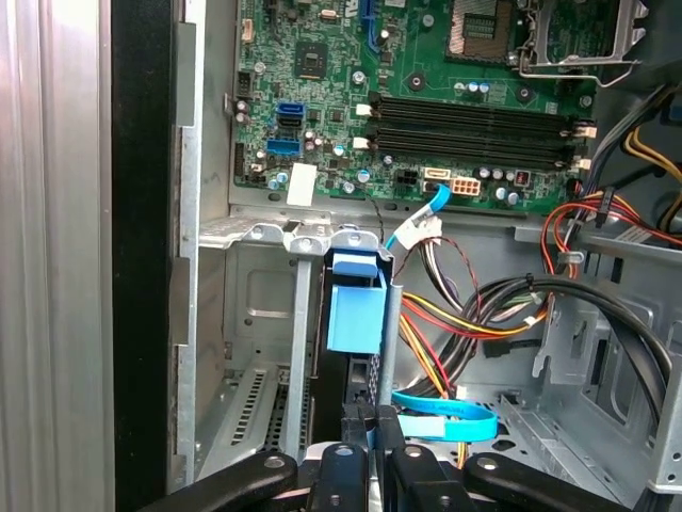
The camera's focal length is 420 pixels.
(1) Estimate, in the real 3D scene, the distance from the motherboard at column 426, row 96 to pixel column 259, row 165. Roughly is fine.
Solution: 12 cm
(2) depth of the motherboard at column 426, row 96
Roughly is fine.
Solution: 28 cm
(3) Give me the depth of the disk at column 354, row 314. Roughly is fine.
Solution: 16 cm
(4) Determine whether pixel column 137, row 217 or pixel column 259, row 165 is closer to the camera.
Solution: Pixel column 137, row 217
(5) Is pixel column 287, row 157 less than 40 cm from the camera? Yes or no?
Solution: Yes
(6) How far is pixel column 129, row 149 from me, looking through this camera? Roughly is fine.
Solution: 13 cm
(7) i need the depth for pixel column 242, row 418
Roughly is fine.
Solution: 25 cm
(8) What's the camera depth reading for pixel column 354, row 354? Roughly is fine.
Solution: 17 cm
